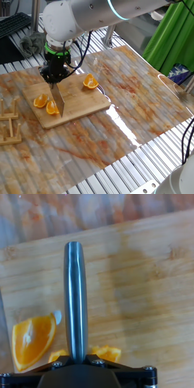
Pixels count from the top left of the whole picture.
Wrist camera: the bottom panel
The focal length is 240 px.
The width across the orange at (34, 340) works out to 4.9 cm.
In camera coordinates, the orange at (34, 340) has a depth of 27.1 cm.
